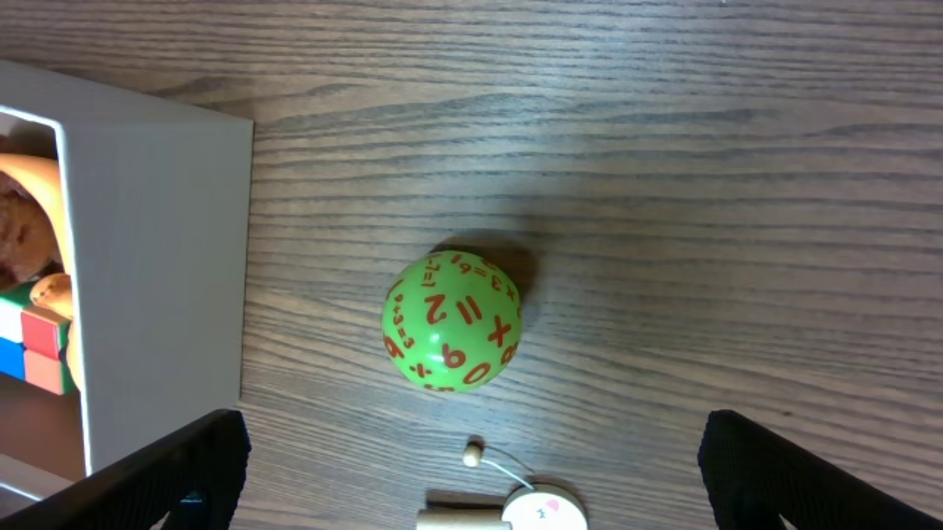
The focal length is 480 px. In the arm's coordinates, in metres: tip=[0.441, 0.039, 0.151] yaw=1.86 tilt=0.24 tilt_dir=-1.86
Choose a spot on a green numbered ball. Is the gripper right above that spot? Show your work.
Green numbered ball: at (453, 296)
Spot straight below the gripper: (531, 242)
Gap right in the image ≈ -0.027 m
Gap up in the image ≈ -0.011 m
Image right, in the arm's axes = (cos(yaw), sin(yaw)) = (cos(1.86), sin(1.86)) = (-0.285, 0.958)
Image up, in the arm's axes = (-sin(yaw), cos(yaw)) = (-0.958, -0.285)
Move = gap right × image right + gap up × image up = -0.027 × (-0.285, 0.958) + (-0.011) × (-0.958, -0.285) = (0.018, -0.023) m
Goal = tip + move = (0.441, 0.039) + (0.018, -0.023) = (0.459, 0.016) m
Length of the move = √(0.018² + (-0.023)²) = 0.029 m
Lined up (within 0.02 m)? 0.029 ≥ 0.02, so no
